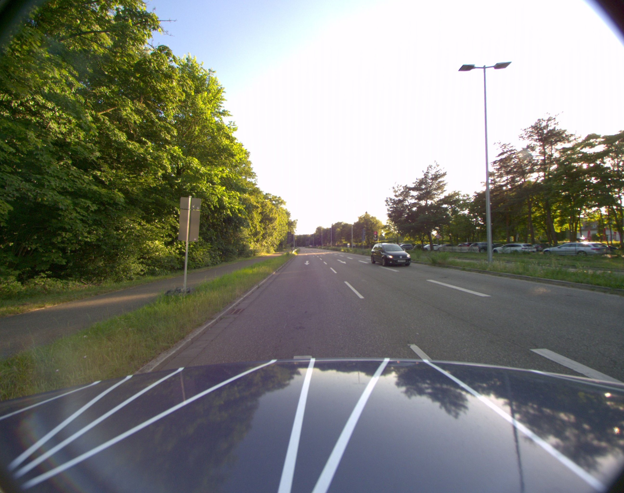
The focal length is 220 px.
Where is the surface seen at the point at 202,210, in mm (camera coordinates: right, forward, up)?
(-6214, 12322, 2176)

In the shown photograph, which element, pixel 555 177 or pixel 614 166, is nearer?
pixel 614 166

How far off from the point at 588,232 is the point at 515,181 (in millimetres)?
51077

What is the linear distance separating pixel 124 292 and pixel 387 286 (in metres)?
9.46

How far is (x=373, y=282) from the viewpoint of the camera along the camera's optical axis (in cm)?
939

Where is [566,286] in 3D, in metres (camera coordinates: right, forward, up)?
(7.89, 6.82, -1.17)

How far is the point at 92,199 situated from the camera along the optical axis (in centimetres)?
774

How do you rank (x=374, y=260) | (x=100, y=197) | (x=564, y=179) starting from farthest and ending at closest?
(x=564, y=179)
(x=374, y=260)
(x=100, y=197)

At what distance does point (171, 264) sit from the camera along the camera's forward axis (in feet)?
38.9

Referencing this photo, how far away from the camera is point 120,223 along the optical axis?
9122 mm

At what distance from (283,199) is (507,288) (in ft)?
199

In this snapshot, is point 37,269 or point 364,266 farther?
point 364,266

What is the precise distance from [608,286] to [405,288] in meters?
5.37

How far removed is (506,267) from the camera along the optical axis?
10263mm

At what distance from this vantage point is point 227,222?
17096 mm

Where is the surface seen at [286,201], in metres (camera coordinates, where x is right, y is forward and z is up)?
(-8.03, 66.08, 14.18)

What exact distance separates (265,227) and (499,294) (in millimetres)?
33709

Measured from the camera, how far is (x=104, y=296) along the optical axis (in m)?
6.93

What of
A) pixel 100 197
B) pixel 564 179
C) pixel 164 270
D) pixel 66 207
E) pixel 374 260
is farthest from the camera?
pixel 564 179

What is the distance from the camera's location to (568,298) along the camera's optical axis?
237 inches

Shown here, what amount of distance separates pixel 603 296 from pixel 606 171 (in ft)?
121

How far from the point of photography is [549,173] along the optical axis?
1226 inches
